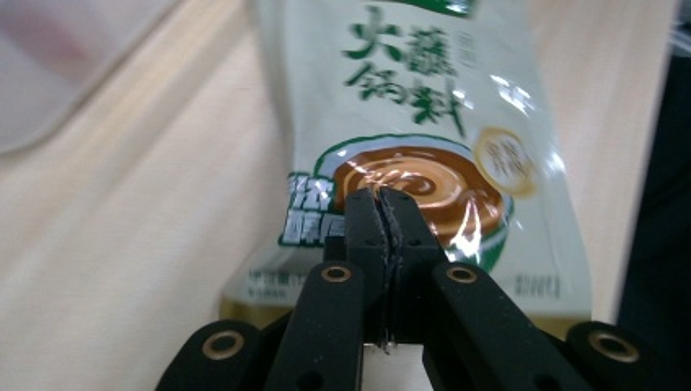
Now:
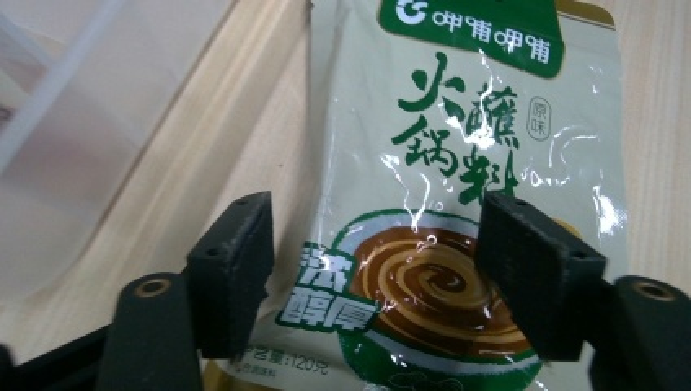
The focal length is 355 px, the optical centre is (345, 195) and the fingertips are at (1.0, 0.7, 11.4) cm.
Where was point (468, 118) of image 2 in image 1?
[407, 57]
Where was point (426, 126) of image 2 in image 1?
[371, 68]
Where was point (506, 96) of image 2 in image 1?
[437, 36]
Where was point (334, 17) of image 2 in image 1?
out of view
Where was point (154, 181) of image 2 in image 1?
[130, 85]
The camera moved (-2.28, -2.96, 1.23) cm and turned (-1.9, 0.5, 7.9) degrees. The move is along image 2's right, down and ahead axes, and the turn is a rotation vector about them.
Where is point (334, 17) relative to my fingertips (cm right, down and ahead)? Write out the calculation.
Same point in image 1: out of view, so can't triangulate
Depth by eye ~ 13.4 cm
Right of the camera = (x - centre x) * depth / focal length = (334 - 345) * 13.4 / 355 = -0.4 cm
Down from the camera = (y - centre y) * depth / focal length = (17 - 195) * 13.4 / 355 = -6.7 cm
From the fingertips = (right, down, depth) - fingertips = (-0.4, -6.7, 13.4) - (1.0, 0.7, 11.4) = (-1.4, -7.4, 2.0) cm
Between the fingers? no
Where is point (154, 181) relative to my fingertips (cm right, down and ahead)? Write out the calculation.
Same point in image 1: (130, 85)
Lens distortion: small
Corrected for the turn = (130, 85) rotated by (1.9, -0.5, -7.9) degrees = (110, 103)
Shift in y = 103 - 181 = -78 px
Pixels from centre = 103 - 195 = -92 px
Depth = (focal length * move down - pixels from centre * move ahead) / shift = (355 * (-2.96) - (-92) * 1.23) / (-78) = (-1050.8 - (-113.16)) / (-78) = -937.64 / (-78) = 12.0 cm
Right of the camera = (x - centre x) * depth / focal length = (154 - 345) * 12.0 / 355 = -6.5 cm
Down from the camera = (y - centre y) * depth / focal length = (181 - 195) * 12.0 / 355 = -0.5 cm
From the fingertips = (right, down, depth) - fingertips = (-6.5, -0.5, 12.0) - (1.0, 0.7, 11.4) = (-7.5, -1.2, 0.6) cm
Between the fingers? no
